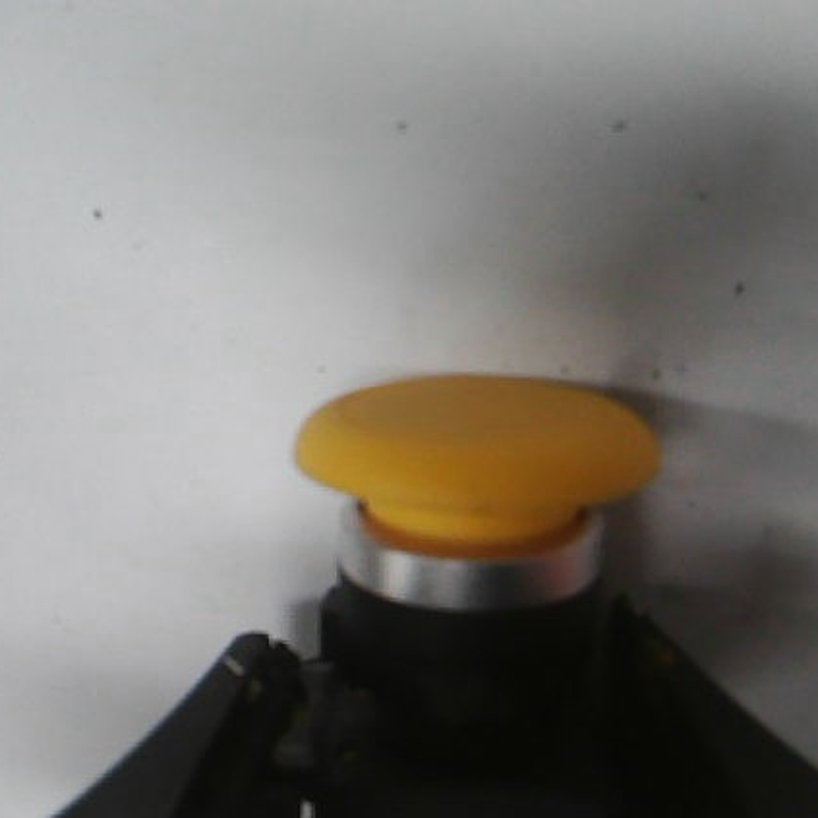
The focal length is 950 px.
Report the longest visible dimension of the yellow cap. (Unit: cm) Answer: 4.1 centimetres.
